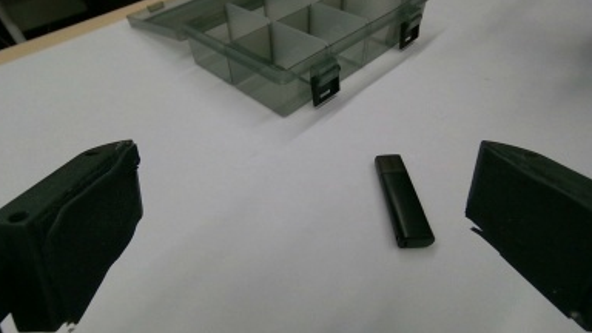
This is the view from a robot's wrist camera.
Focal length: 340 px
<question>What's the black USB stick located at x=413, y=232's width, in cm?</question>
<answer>Approximately 1.6 centimetres.</answer>
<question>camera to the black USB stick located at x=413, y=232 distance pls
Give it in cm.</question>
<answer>Approximately 16.9 centimetres.</answer>
